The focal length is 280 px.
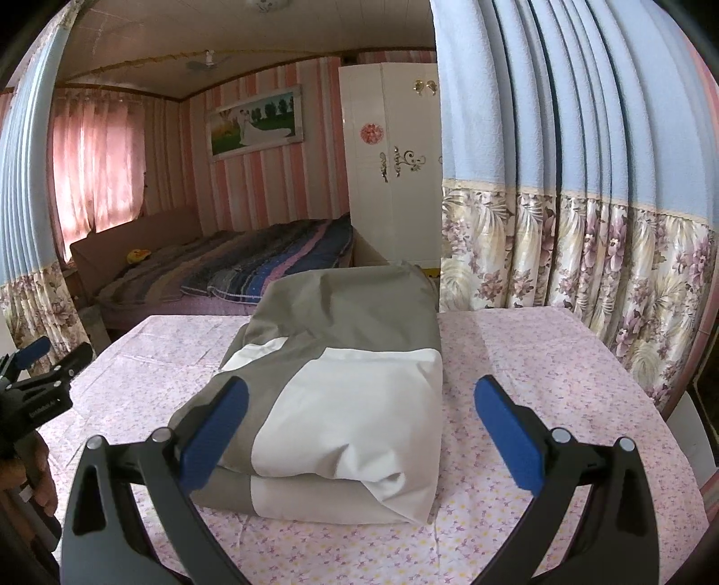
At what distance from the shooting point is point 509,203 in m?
0.43

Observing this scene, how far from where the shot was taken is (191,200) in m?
3.14

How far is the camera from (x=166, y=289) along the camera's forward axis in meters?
1.50

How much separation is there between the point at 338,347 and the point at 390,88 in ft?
8.69

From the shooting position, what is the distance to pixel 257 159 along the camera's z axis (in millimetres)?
2921

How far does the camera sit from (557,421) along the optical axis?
23.3 cm

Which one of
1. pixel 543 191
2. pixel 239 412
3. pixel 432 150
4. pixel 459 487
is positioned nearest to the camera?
pixel 239 412

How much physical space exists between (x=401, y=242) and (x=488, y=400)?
2600 millimetres

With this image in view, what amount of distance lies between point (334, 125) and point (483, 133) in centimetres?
290.7

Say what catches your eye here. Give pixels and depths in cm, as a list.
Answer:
- folded grey-and-white garment [351, 405]: 20.0 cm

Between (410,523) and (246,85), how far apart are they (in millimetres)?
3943

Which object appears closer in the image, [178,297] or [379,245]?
[178,297]

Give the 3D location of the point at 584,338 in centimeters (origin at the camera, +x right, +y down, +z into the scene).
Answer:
(39.2, 7.5, 36.1)

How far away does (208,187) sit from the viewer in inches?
121.24

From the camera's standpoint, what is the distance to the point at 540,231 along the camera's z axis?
1.412 ft

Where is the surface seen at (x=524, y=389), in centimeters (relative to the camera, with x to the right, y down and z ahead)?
(20.9, 12.0, 29.3)

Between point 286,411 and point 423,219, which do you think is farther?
point 423,219

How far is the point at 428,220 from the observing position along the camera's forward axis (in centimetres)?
250.4
